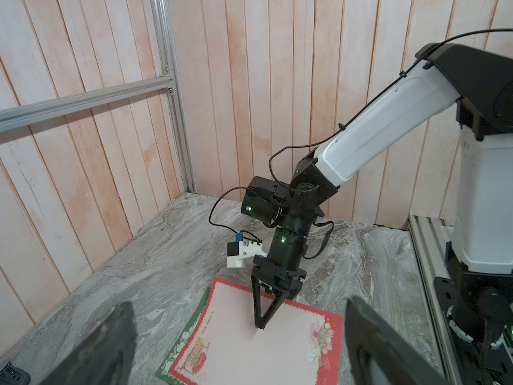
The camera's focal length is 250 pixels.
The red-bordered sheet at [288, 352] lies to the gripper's right.
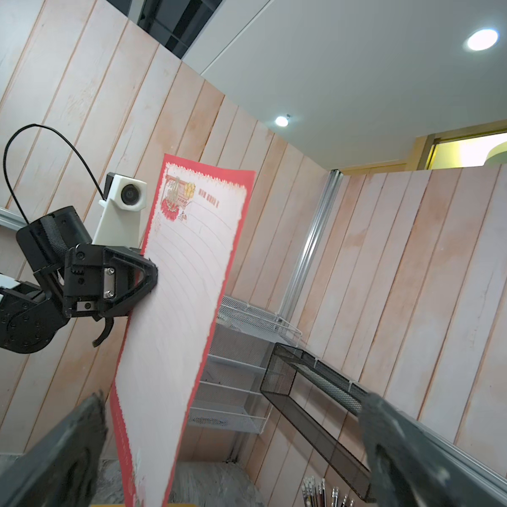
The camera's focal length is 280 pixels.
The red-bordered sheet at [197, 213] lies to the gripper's left.
